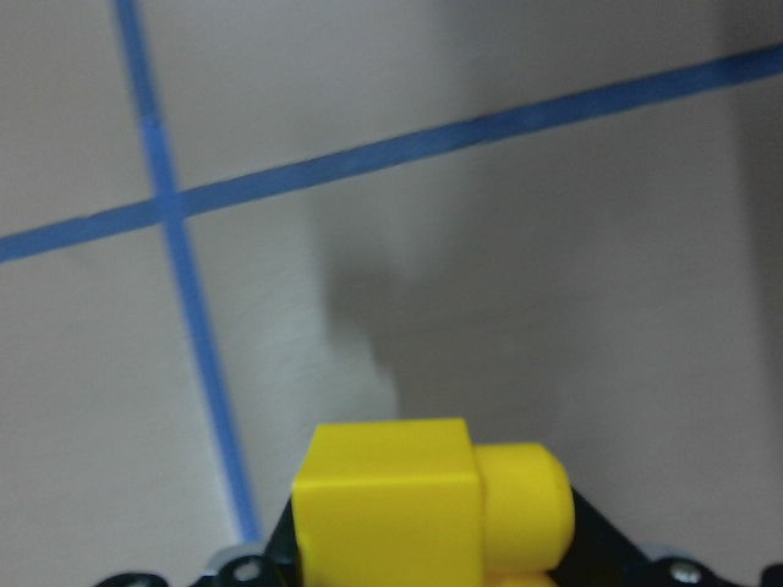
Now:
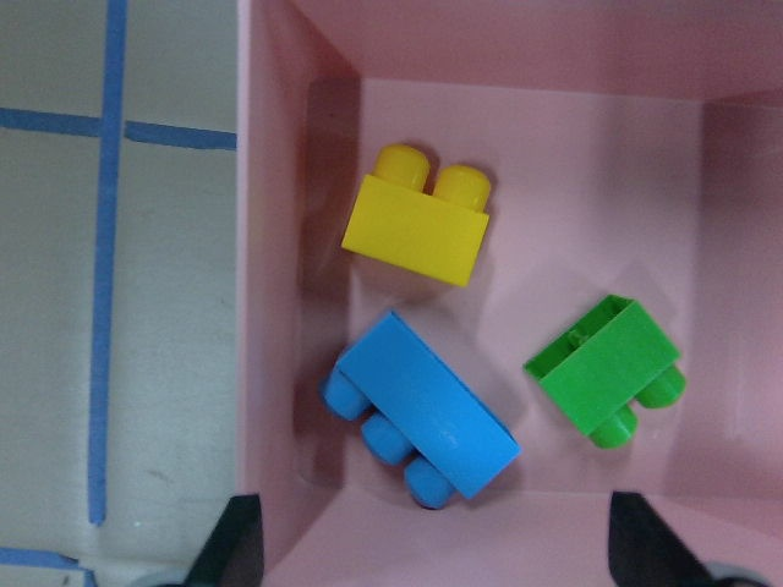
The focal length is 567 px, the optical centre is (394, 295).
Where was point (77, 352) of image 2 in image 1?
[743, 412]
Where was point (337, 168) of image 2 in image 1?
out of view
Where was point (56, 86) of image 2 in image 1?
[631, 46]
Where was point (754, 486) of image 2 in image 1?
out of view
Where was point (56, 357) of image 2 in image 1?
[715, 427]
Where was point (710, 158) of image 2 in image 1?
out of view
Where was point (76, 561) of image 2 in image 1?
out of view
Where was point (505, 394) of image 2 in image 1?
out of view
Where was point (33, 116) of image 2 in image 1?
[608, 103]
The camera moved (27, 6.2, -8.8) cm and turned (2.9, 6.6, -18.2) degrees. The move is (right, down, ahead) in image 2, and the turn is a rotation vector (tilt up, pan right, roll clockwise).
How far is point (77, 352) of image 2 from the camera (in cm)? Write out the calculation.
In image 1: (743, 412)
Lens distortion: small
Without the rotation = (743, 412) rotated by (-2.9, -6.6, 18.2) degrees = (609, 524)
Shift in x = 609 - 77 = 532 px
Pixels from centre = 609 - 394 = 215 px
Depth = (focal length * move right - pixels from centre * move ahead) / shift = (567 * 27 - 215 * (-8.8)) / 532 = (15309 - (-1892)) / 532 = 17201 / 532 = 32.3 cm
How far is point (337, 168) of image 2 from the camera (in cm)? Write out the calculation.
In image 1: out of view, so can't triangulate
Depth ≈ 31.5 cm
